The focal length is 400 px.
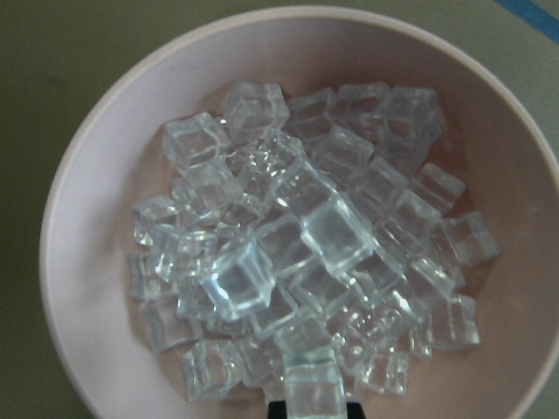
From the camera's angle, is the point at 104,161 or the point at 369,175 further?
the point at 369,175

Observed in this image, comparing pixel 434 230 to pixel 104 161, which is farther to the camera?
pixel 434 230

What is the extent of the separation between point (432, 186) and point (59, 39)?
22.3 centimetres

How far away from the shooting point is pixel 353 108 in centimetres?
18.7

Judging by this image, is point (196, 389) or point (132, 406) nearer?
point (132, 406)

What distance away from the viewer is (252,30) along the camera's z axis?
0.469 ft

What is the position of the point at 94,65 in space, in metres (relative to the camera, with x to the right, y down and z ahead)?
(-0.109, -0.084, 0.236)

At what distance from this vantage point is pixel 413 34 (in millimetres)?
136

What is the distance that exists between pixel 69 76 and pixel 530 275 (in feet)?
0.86

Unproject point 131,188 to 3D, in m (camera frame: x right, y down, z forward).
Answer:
(-0.071, -0.009, 0.193)

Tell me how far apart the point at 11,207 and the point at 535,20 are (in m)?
0.33

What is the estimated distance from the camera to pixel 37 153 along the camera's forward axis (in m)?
0.24

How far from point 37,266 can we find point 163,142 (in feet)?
0.45

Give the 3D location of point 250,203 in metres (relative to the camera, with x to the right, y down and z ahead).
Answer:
(-0.014, -0.002, 0.190)

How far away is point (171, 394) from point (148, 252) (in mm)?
71

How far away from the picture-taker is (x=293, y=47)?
0.16m

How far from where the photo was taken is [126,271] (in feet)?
0.66

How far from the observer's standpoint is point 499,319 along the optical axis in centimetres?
18.2

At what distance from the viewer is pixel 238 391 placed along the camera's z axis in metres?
0.21

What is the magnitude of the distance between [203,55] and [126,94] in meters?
0.03

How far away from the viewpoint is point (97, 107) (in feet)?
0.47
